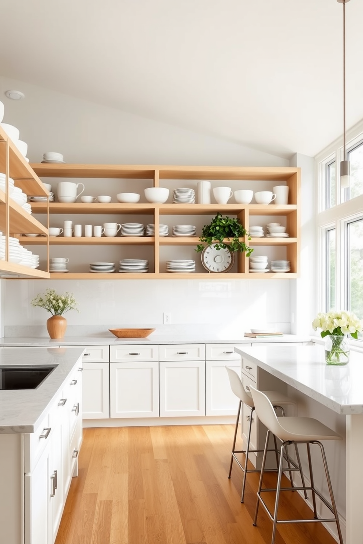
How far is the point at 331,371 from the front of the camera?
2559 millimetres

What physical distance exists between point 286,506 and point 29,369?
68.9 inches

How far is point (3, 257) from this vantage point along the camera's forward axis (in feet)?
7.86

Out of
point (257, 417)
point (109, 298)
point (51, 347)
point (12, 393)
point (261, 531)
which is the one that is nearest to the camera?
point (12, 393)

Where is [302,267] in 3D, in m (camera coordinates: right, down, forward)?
(1.28, -0.05, 4.96)

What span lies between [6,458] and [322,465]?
1.83 m

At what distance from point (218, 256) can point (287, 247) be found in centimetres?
79

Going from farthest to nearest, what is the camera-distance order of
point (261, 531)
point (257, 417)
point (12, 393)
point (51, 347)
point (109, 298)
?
point (109, 298), point (51, 347), point (257, 417), point (261, 531), point (12, 393)

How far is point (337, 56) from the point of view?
10.3 ft

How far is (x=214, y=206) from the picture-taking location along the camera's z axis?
4.74 meters

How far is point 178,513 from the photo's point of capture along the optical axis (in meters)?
2.74

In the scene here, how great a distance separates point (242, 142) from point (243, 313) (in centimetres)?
186

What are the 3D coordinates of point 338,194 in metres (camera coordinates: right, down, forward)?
(1.47, -0.73, 4.36)

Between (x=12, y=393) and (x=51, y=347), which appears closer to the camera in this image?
(x=12, y=393)

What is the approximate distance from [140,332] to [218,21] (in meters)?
2.82

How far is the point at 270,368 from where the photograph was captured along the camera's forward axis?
274cm

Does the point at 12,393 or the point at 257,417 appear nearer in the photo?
the point at 12,393

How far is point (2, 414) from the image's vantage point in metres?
1.75

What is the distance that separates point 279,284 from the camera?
17.1 feet

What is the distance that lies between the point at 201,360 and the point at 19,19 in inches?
129

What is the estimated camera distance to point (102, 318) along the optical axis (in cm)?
498

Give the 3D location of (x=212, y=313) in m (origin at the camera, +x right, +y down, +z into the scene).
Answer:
(0.33, 0.46, 5.11)

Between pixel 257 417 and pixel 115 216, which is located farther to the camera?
pixel 115 216
